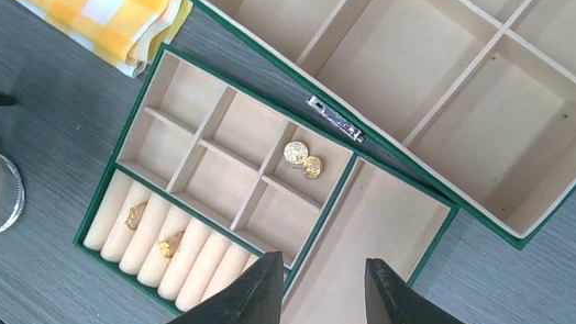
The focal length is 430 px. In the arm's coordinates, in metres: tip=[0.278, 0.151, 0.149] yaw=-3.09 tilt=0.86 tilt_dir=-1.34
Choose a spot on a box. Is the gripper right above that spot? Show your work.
Box: at (499, 69)
Going straight down, the gripper lands at: (366, 239)
Offset right in the image ≈ 0.078 m
Offset up in the image ≈ 0.103 m
Image right, in the arm's axes = (cos(yaw), sin(yaw)) = (cos(-3.09), sin(-3.09)) = (-0.999, -0.052)
Image up, in the arm's axes = (-sin(yaw), cos(yaw)) = (0.052, -0.999)
Move = offset right × image right + offset up × image up = 0.078 × (-0.999, -0.052) + 0.103 × (0.052, -0.999) = (-0.073, -0.107) m
Goal = tip + move = (0.278, 0.151) + (-0.073, -0.107) = (0.205, 0.044) m
Length of the move = √((-0.073)² + (-0.107)²) = 0.130 m
Lined up (within 0.02 m)? 0.130 ≥ 0.02, so no
